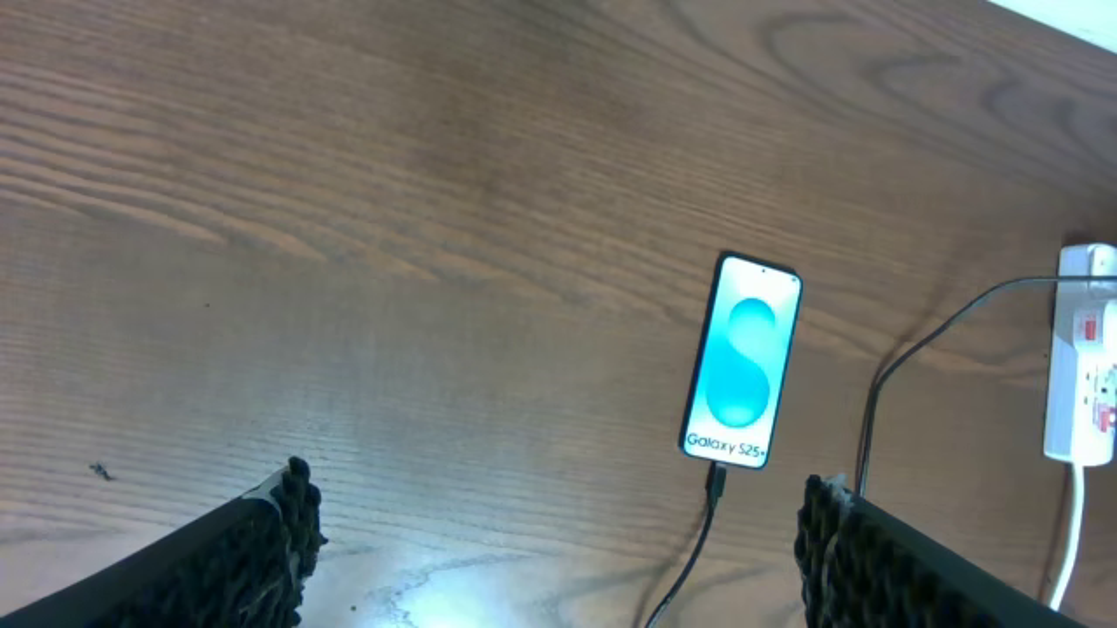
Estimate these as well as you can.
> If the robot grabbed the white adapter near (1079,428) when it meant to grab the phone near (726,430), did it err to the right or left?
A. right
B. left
A
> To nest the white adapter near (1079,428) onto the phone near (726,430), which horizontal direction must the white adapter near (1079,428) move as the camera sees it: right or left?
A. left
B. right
A
